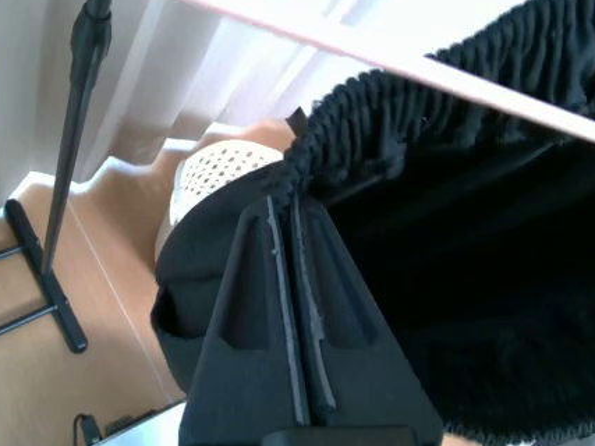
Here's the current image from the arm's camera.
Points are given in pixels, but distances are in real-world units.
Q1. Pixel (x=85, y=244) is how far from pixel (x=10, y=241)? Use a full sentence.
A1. Going straight from pixel (x=10, y=241) to pixel (x=85, y=244) covers 18.1 cm.

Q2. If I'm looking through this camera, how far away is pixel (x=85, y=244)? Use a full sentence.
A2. Measured from the camera, pixel (x=85, y=244) is 116.3 cm away.

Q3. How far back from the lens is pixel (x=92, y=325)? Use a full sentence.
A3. Seen from the camera, pixel (x=92, y=325) lies at a depth of 108.3 cm.

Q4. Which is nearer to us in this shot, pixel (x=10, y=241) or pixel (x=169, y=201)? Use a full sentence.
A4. From the camera's viewpoint, the closer of pixel (x=10, y=241) and pixel (x=169, y=201) is pixel (x=10, y=241).

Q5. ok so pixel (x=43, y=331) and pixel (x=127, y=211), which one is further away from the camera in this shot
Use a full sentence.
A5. Checking pixel (x=43, y=331) against pixel (x=127, y=211), the farther from the camera turns out to be pixel (x=127, y=211).

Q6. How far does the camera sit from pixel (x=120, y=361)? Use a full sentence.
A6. In camera coordinates, pixel (x=120, y=361) has a depth of 108.3 cm.

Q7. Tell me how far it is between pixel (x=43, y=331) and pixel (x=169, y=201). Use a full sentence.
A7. The distance separating pixel (x=43, y=331) and pixel (x=169, y=201) is roughly 50.5 cm.

